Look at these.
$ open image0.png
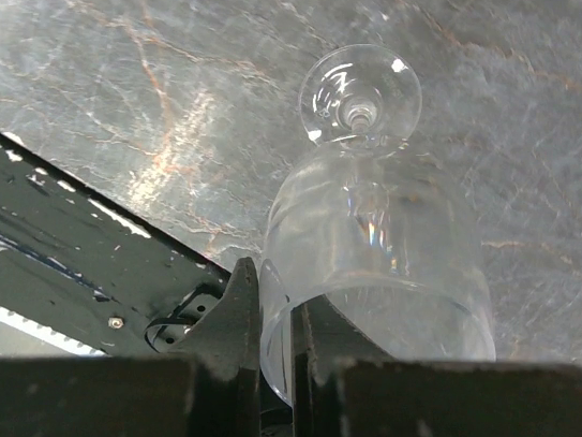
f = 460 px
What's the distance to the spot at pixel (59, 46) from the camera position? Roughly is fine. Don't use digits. two hundred forty-seven millimetres
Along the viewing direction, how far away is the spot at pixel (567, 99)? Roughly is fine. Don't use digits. three hundred millimetres
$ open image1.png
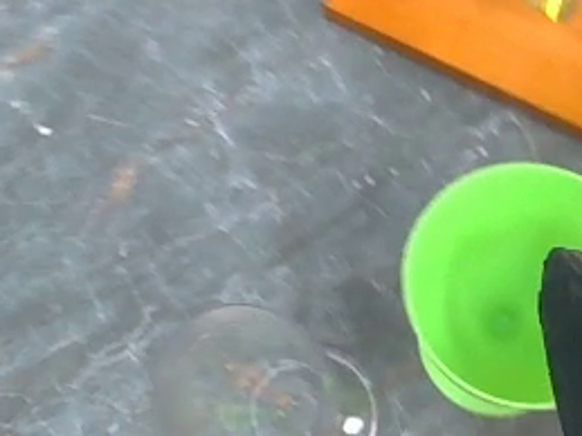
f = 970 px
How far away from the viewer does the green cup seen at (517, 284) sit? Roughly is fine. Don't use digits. three hundred twenty-six millimetres
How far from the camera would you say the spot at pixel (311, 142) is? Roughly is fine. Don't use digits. five hundred twenty-two millimetres
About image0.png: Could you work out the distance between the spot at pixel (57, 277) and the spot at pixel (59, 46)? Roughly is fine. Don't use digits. one hundred fifty-six millimetres
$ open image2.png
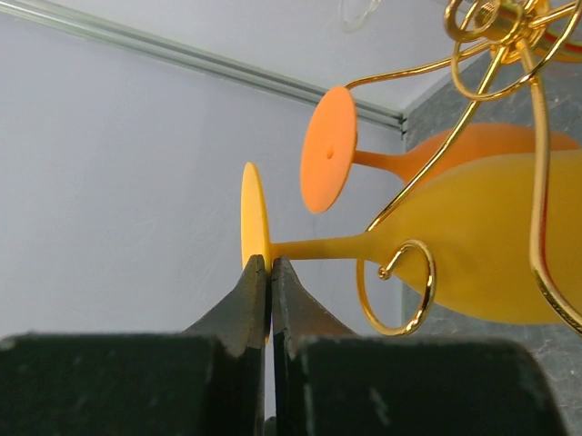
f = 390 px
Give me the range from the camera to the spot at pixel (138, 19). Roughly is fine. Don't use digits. six hundred eighty-five millimetres
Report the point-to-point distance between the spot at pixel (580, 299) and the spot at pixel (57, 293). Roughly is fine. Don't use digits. six hundred thirty-eight millimetres
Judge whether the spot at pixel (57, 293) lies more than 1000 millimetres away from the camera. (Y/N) N
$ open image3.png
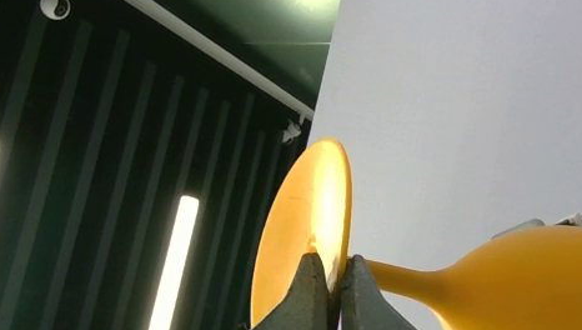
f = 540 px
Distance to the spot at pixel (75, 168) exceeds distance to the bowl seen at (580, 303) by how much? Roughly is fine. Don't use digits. one thousand seven hundred eighty-one millimetres
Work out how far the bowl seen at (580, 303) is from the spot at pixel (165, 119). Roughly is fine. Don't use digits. two thousand one hundred thirty-three millimetres
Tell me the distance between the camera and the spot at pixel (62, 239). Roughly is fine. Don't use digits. one thousand nine hundred five millimetres
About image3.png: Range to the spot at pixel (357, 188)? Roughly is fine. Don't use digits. nine hundred fifty-six millimetres
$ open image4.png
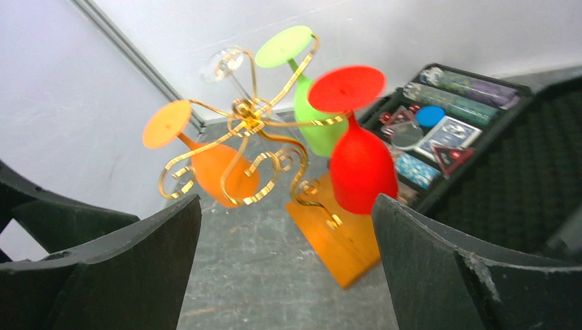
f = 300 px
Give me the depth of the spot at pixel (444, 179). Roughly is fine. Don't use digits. four hundred seventy-five millimetres
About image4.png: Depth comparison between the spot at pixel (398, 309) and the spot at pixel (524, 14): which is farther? the spot at pixel (524, 14)
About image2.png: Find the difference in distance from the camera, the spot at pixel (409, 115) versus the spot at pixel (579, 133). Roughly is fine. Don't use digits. three hundred fifty-three millimetres
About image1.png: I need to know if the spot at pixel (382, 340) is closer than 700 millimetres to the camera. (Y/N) Y
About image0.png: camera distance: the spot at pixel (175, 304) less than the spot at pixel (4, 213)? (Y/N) N
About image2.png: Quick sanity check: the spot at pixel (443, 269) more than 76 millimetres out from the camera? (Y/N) Y
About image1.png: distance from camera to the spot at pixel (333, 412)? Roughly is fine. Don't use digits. four hundred eighty-nine millimetres
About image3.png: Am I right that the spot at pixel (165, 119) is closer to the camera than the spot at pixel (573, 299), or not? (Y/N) N
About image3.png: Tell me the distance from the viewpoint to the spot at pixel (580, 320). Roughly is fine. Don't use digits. one hundred fifty-eight millimetres
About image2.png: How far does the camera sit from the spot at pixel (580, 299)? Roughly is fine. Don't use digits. one hundred sixty-three millimetres
